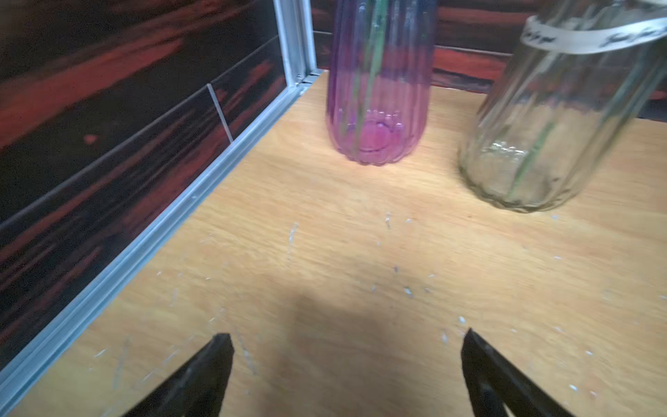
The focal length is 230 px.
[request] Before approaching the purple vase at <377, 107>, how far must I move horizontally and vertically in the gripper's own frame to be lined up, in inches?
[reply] right: 1.3, up: 2.8
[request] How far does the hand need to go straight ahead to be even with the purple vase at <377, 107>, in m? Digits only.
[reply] 0.165
